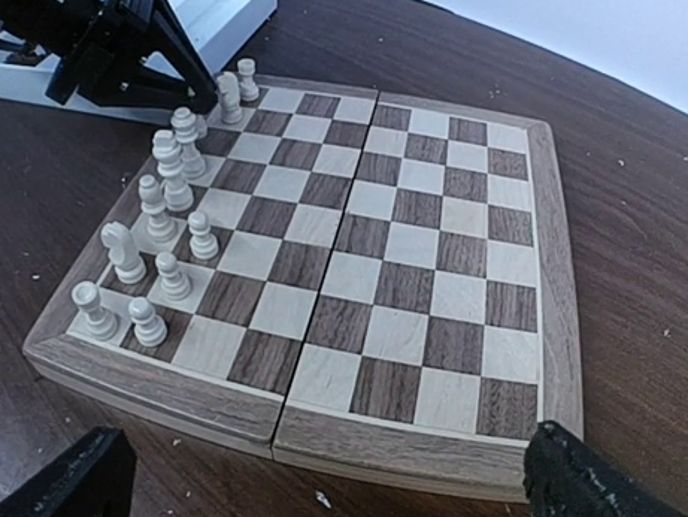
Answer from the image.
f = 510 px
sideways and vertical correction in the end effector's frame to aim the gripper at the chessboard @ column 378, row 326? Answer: 0.028 m to the right; 0.075 m down
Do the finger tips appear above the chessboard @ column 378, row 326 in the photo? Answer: no
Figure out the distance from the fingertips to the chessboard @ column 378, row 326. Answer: 0.158 m
